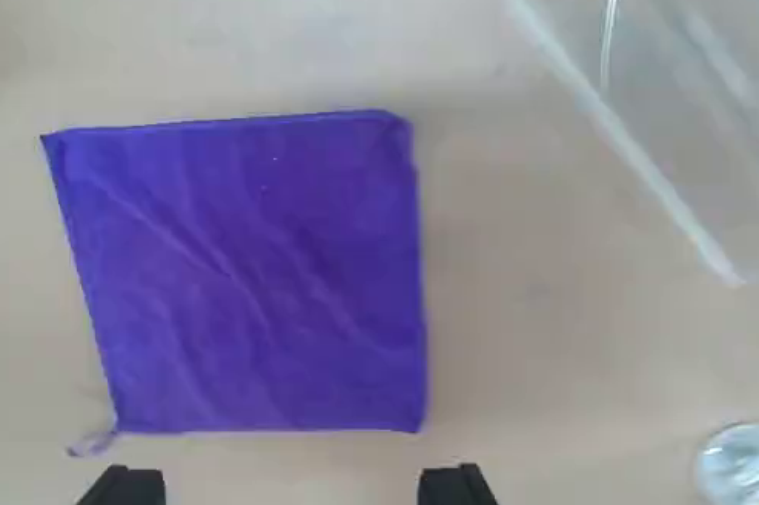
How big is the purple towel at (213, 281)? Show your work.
Real size ≈ 28.8 cm
Edge pixels: (83, 290), (419, 269)
Size in the image = √((419 − 83)² + (290 − 269)²) = 337 px
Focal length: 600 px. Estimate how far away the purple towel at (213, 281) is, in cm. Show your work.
Depth = focal length × real size ÷ size in the image = 600 × 28.8 ÷ 337 = 51.3 cm
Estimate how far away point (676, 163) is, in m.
0.455
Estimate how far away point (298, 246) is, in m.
0.490
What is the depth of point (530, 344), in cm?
52.1
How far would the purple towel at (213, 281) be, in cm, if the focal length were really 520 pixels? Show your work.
Depth = focal length × real size ÷ size in the image = 520 × 28.8 ÷ 337 = 44.4 cm
